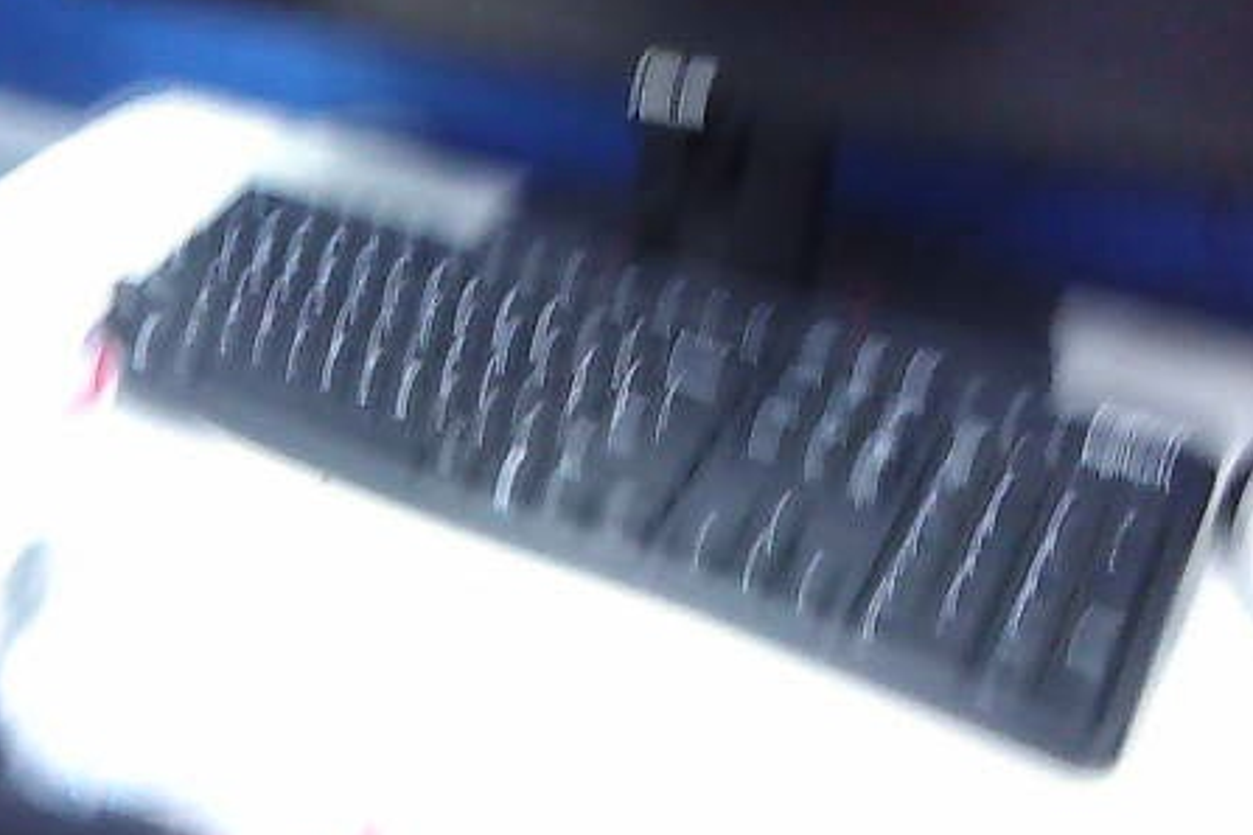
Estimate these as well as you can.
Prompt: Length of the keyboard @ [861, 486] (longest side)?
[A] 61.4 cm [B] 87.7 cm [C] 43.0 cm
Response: C

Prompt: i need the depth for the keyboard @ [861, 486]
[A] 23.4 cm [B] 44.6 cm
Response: B

